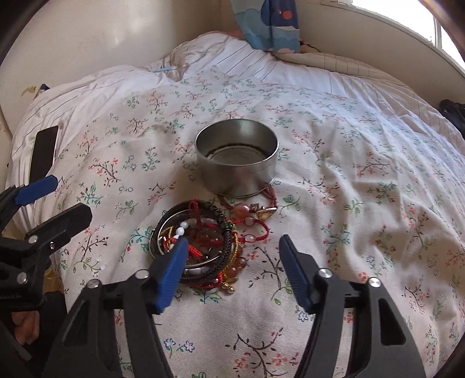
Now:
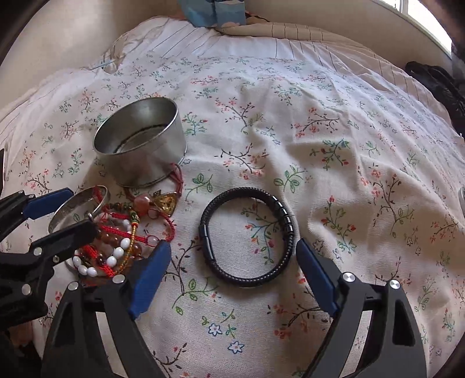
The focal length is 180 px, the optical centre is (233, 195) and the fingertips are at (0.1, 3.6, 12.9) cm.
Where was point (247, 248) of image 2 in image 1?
[323, 258]
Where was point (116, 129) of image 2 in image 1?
[207, 139]
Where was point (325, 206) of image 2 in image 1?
[380, 231]
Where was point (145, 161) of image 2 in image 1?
[248, 178]
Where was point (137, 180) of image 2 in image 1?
[232, 191]
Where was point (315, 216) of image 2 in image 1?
[371, 238]
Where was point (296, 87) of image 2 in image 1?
[355, 130]
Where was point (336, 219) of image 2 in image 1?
[385, 241]
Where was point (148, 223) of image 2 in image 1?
[245, 229]
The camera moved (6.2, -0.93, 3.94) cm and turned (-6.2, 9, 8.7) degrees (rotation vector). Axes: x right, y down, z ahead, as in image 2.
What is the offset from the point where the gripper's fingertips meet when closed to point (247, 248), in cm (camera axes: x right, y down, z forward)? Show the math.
Same point in image 1: (323, 258)
Lens distortion: too large to triangulate
Estimated depth: about 13.3 cm
Right of the camera = (x - centre x) * depth / focal length = (247 - 233) * 13.3 / 180 = 1.0 cm
Down from the camera = (y - centre y) * depth / focal length = (248 - 195) * 13.3 / 180 = 3.9 cm
From the fingertips = (right, down, depth) - fingertips = (1.0, 3.9, 13.3) - (0.1, 3.6, 12.9) = (0.9, 0.3, 0.4) cm
Between the fingers? yes
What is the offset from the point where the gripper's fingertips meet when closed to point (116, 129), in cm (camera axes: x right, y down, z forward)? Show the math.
Same point in image 1: (207, 139)
Lens distortion: too large to triangulate
Estimated depth: about 17.3 cm
Right of the camera: about -14.3 cm
Down from the camera: about -8.0 cm
From the fingertips = (right, down, depth) - fingertips = (-14.3, -8.0, 17.3) - (0.1, 3.6, 12.9) = (-14.4, -11.6, 4.4) cm
Between the fingers? no
